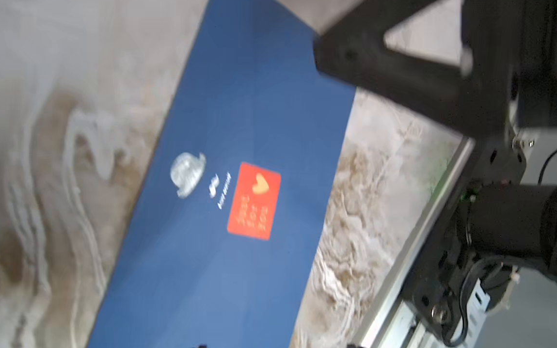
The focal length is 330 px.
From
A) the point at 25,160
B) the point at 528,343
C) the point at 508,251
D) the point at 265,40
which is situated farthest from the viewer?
the point at 528,343

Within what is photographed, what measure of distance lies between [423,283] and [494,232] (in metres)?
0.069

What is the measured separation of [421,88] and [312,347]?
163mm

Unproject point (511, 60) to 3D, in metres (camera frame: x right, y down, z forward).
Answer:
(0.064, -0.029, 0.090)

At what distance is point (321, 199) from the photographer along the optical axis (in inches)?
8.27

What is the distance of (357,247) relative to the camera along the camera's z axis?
0.227m

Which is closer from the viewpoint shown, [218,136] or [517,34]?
[517,34]

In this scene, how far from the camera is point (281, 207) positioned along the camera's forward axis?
0.194m

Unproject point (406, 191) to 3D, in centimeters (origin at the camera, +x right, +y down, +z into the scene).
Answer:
(10.0, 1.3, 25.4)

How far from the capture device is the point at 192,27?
168 millimetres

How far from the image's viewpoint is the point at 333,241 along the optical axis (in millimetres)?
216

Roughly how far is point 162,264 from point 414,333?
21.1 cm

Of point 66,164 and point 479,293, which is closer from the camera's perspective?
point 66,164

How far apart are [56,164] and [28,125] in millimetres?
18

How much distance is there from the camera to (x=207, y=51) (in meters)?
0.171

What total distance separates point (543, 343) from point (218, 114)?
1.497 feet

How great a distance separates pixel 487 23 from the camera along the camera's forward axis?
0.092 m

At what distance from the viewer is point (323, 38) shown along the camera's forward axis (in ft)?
0.454

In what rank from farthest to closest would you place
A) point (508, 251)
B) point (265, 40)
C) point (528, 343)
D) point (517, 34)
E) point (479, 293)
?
point (528, 343)
point (479, 293)
point (508, 251)
point (265, 40)
point (517, 34)

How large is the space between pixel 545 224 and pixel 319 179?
16.7 centimetres

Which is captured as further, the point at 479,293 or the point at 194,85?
the point at 479,293

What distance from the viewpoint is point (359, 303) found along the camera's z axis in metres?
0.229

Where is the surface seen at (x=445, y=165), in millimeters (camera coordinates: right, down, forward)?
(143, -6, 280)
